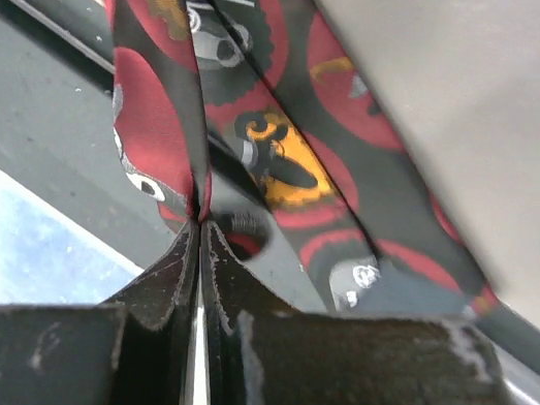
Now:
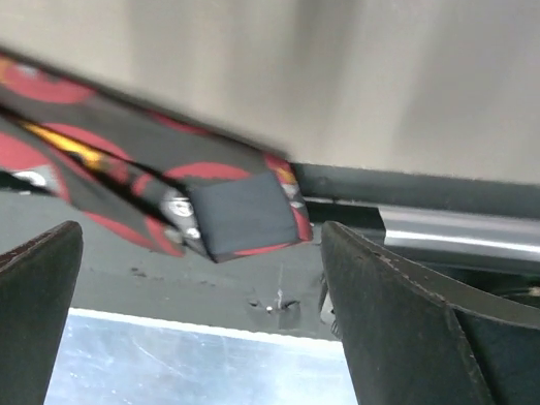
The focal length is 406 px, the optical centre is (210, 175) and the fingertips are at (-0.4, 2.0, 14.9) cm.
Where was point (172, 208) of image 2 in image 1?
[354, 268]
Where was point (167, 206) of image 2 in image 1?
[351, 264]
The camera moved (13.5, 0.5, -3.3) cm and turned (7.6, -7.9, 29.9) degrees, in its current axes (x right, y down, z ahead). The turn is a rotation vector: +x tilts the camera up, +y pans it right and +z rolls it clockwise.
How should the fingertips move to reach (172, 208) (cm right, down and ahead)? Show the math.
Match in image 1: (354, 268)
Lens distortion: small
Without the rotation = (354, 268) rotated by (-7.6, 7.9, -29.9) degrees = (469, 223)
Disparity in x = 469 - 172 = 297 px
Pixels from centre = 469 - 210 = 259 px
Depth = (focal length * move right - pixels from centre * move ahead) / disparity = (406 * 13.5 - 259 * (-3.3)) / 297 = (5481 - (-854.7)) / 297 = 6335.7 / 297 = 21.3 cm
Right of the camera = (x - centre x) * depth / focal length = (172 - 210) * 21.3 / 406 = -2.0 cm
Down from the camera = (y - centre y) * depth / focal length = (208 - 175) * 21.3 / 406 = 1.7 cm
From the fingertips = (right, down, depth) - fingertips = (-2.0, 1.7, 21.3) - (-0.4, 2.0, 14.9) = (-1.6, -0.3, 6.4) cm
Between the fingers? no
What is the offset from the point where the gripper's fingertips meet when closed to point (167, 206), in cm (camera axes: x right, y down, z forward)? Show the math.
Match in image 1: (351, 264)
Lens distortion: small
Without the rotation = (351, 264) rotated by (-7.6, 7.9, -29.9) degrees = (463, 221)
Disparity in x = 463 - 167 = 296 px
Pixels from centre = 463 - 210 = 253 px
Depth = (focal length * move right - pixels from centre * move ahead) / disparity = (406 * 13.5 - 253 * (-3.3)) / 296 = (5481 - (-834.9)) / 296 = 6315.9 / 296 = 21.3 cm
Right of the camera = (x - centre x) * depth / focal length = (167 - 210) * 21.3 / 406 = -2.3 cm
Down from the camera = (y - centre y) * depth / focal length = (206 - 175) * 21.3 / 406 = 1.6 cm
From the fingertips = (right, down, depth) - fingertips = (-2.3, 1.6, 21.3) - (-0.4, 2.0, 14.9) = (-1.9, -0.4, 6.4) cm
Between the fingers? no
